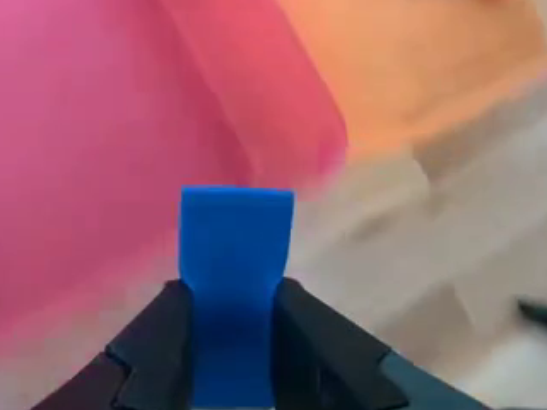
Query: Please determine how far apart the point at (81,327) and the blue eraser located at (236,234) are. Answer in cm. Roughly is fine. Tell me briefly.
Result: Roughly 15 centimetres in a straight line.
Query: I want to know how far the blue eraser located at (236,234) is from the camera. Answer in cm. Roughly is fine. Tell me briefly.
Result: Approximately 9 centimetres.
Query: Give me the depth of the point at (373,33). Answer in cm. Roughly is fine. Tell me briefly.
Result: Roughly 30 centimetres from the viewpoint.
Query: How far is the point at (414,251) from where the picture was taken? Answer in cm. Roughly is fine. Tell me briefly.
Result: Around 28 centimetres.
